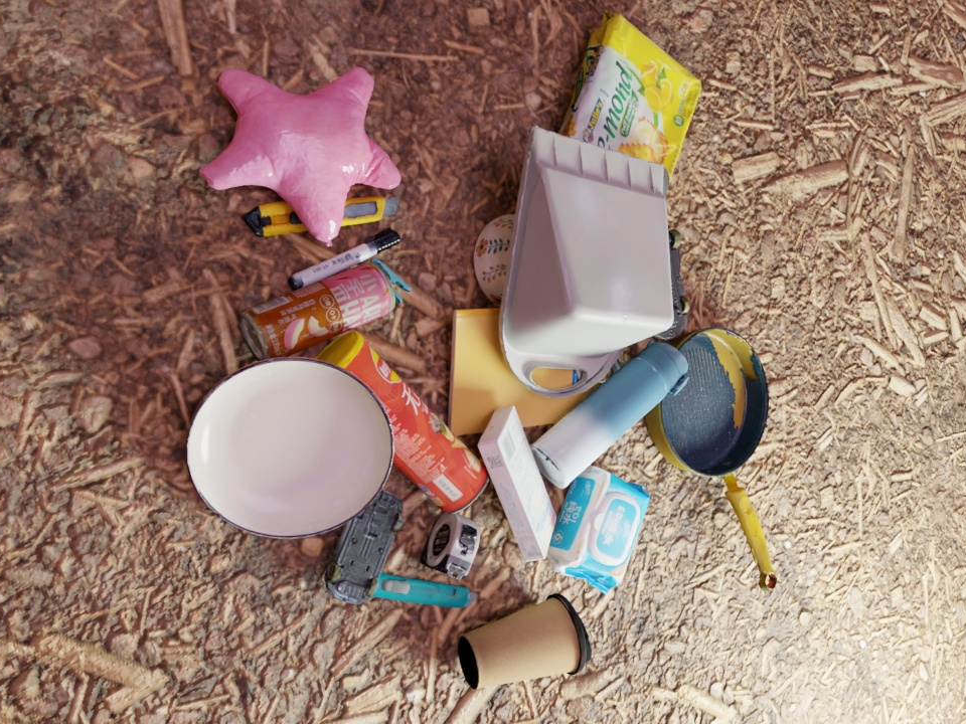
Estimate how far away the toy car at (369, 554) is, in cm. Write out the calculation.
Edge pixels: (387, 491), (340, 601)
Actual size across the view ≈ 12.4 cm
Size in pixels = √((387 - 340)² + (601 - 491)²) = 120 px
Focal length ≈ 920 px
Distance from the camera = focal length · actual size / size in pixels = 920 · 12.4 / 120 = 95.1 cm
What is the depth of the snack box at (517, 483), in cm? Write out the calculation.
Edge pixels: (492, 413), (547, 554)
Actual size across the view ≈ 16.9 cm
Size in pixels = √((547 - 492)² + (554 - 413)²) = 151 px
Distance from the camera = focal length · actual size / size in pixels = 920 · 16.9 / 151 = 103.0 cm
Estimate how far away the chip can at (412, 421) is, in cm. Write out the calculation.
Edge pixels: (326, 345), (474, 500)
Actual size across the view ≈ 22.4 cm
Size in pixels = √((474 - 326)² + (500 - 345)²) = 214 px
Distance from the camera = focal length · actual size / size in pixels = 920 · 22.4 / 214 = 96.3 cm
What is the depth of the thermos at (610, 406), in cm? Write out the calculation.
Edge pixels: (541, 473), (681, 352)
Actual size across the view ≈ 22.1 cm
Size in pixels = √((681 - 541)² + (473 - 352)²) = 185 px
Distance from the camera = focal length · actual size / size in pixels = 920 · 22.1 / 185 = 109.9 cm
